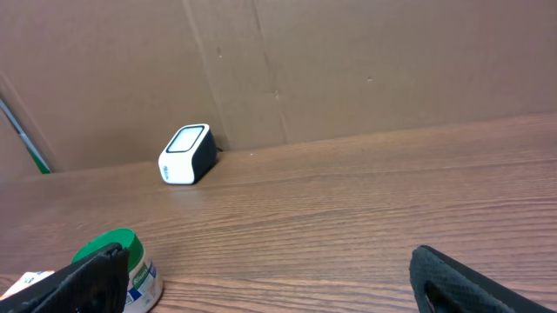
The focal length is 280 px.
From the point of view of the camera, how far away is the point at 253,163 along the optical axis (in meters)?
0.601

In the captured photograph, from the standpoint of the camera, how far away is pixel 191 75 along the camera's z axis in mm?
640

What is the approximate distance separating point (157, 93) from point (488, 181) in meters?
0.684

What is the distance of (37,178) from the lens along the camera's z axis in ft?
2.854

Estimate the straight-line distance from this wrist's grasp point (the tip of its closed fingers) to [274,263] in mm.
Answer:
263

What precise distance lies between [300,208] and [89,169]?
0.794 meters

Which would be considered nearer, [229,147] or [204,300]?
[204,300]

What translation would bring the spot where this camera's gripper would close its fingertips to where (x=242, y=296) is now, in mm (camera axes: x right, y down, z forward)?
(-37, 121, 213)

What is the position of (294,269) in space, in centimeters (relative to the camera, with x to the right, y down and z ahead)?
(2.2, 13.2, 32.6)

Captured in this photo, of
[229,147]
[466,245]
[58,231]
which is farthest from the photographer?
[229,147]

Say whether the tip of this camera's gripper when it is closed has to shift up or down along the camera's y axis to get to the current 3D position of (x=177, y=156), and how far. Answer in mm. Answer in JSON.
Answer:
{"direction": "up", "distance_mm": 32}

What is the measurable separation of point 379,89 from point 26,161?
44.63 inches

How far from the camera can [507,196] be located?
1.146 ft

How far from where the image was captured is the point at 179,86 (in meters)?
0.662

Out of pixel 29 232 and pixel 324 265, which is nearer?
pixel 324 265

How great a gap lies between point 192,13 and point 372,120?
0.430 m

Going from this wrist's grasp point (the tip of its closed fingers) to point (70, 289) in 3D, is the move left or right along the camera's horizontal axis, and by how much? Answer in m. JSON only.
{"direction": "left", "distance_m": 0.050}

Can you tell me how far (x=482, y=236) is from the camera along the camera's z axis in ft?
0.998

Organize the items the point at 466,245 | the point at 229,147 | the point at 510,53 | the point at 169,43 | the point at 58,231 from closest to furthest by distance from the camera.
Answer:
1. the point at 466,245
2. the point at 510,53
3. the point at 58,231
4. the point at 169,43
5. the point at 229,147

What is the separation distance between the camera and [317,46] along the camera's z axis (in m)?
0.547

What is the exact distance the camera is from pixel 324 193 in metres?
0.446

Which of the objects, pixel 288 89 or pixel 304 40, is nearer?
pixel 304 40

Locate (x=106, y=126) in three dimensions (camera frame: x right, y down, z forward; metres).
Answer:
(-0.476, -0.081, 0.789)

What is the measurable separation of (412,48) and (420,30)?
3.1 centimetres

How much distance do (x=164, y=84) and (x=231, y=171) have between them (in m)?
0.278

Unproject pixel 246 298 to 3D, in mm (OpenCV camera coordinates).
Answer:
(-32, 155, 305)

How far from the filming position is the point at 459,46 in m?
0.492
